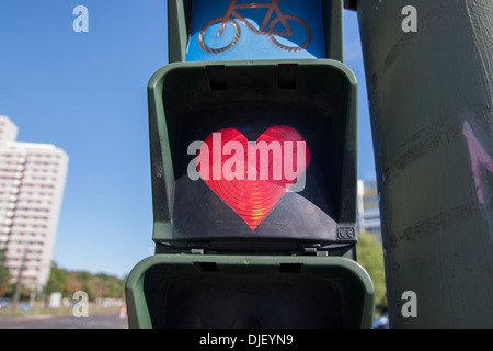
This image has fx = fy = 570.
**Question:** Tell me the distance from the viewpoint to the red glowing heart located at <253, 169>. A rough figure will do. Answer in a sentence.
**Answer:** It's roughly 0.80 metres from the lens.

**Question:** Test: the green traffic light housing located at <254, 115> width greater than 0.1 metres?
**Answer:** yes

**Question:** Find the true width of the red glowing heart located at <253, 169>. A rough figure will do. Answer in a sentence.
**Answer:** I'd estimate 0.15 metres.

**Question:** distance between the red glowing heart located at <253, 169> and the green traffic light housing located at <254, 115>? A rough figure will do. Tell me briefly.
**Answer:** Looks like 0.08 metres.

